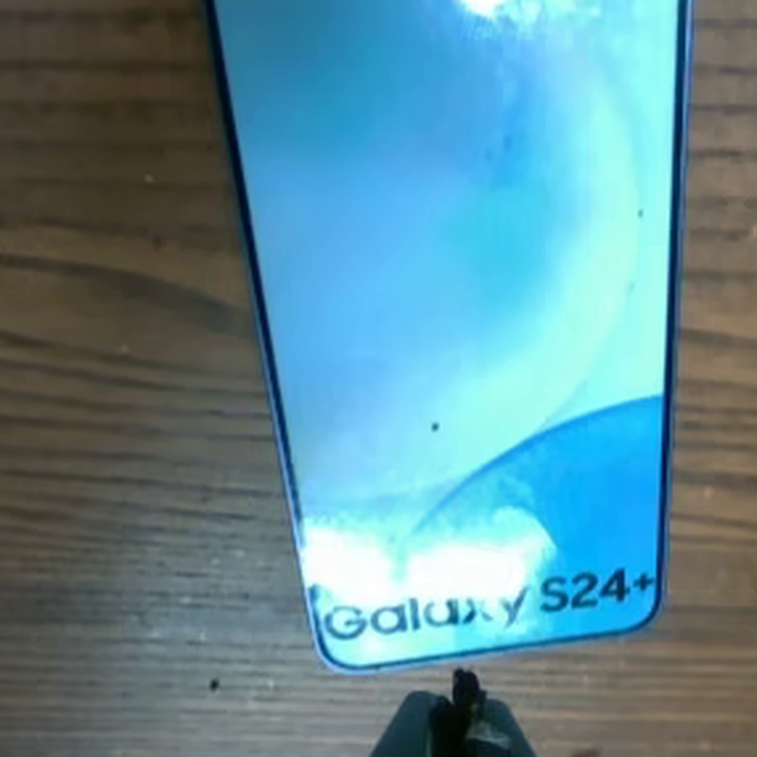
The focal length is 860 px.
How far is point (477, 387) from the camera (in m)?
0.158
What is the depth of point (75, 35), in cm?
13.2
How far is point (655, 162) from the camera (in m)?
0.144
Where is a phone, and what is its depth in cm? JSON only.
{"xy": [451, 86], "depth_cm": 13.5}
